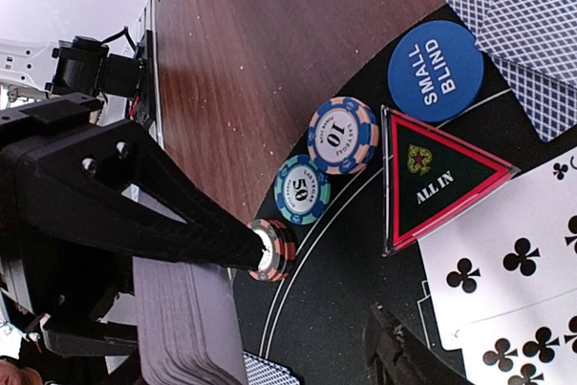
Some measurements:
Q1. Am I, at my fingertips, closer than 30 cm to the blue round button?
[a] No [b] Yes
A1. b

